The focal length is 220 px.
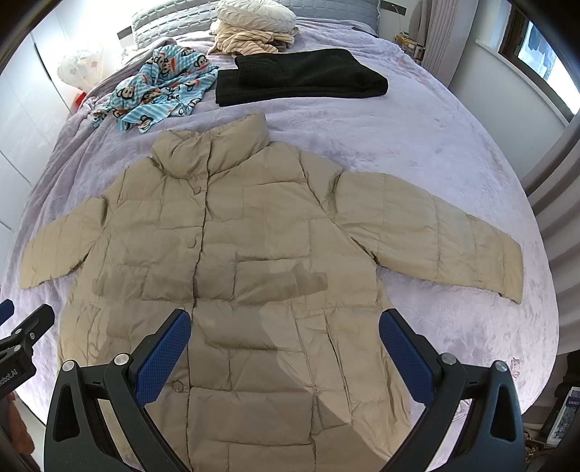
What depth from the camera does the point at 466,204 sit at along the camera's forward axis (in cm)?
34.6

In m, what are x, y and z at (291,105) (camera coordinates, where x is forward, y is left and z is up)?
(0.463, -0.017, 0.343)

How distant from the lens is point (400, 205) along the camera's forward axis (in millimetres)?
313

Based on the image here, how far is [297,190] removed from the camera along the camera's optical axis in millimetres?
332

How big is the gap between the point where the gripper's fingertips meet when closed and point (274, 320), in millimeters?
144

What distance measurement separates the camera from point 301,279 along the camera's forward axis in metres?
0.281

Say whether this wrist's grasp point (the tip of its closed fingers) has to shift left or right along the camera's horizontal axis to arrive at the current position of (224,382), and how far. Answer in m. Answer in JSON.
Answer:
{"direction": "left", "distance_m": 0.072}

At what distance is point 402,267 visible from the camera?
27.8cm

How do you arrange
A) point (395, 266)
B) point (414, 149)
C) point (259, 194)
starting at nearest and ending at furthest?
point (395, 266) < point (259, 194) < point (414, 149)

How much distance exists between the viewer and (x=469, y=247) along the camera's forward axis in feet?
0.938

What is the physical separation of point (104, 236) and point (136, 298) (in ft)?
0.509

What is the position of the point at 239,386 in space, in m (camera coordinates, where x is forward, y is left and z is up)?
(0.222, 0.053, -0.161)

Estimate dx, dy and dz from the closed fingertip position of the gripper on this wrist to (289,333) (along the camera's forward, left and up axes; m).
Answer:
(0.126, -0.005, -0.066)

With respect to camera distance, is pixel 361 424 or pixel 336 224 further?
pixel 336 224

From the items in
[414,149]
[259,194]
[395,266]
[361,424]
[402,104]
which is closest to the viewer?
[361,424]

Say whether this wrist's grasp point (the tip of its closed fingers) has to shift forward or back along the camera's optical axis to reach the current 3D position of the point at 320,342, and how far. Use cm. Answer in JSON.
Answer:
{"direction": "forward", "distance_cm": 12.1}

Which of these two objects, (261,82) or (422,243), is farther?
(261,82)

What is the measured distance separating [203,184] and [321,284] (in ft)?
0.844

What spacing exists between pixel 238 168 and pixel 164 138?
184mm

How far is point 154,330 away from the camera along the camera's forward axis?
24.3cm

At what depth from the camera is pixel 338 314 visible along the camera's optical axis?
0.263m

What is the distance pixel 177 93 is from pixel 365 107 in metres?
0.517

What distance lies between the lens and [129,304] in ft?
0.864

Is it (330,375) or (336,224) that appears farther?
(336,224)

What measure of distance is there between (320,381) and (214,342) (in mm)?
135

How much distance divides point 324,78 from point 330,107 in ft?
0.383

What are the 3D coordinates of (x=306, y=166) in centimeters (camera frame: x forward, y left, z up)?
(34.8, -3.5, 13.3)
